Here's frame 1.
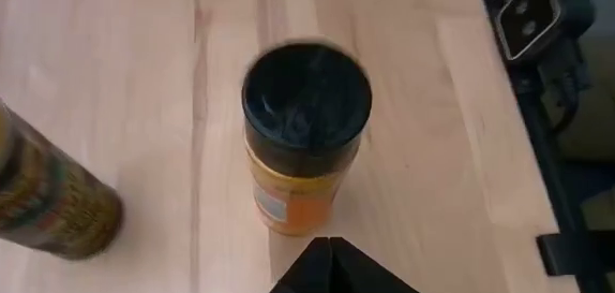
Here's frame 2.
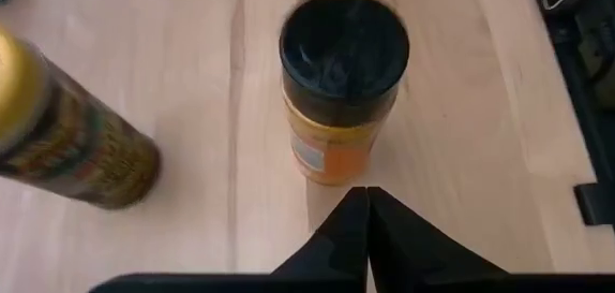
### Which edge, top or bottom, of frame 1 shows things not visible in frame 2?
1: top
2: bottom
1: top

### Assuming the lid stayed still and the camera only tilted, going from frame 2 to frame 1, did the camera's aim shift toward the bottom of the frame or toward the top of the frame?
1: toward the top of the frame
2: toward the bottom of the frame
1: toward the top of the frame

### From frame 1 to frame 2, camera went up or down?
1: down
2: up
1: down

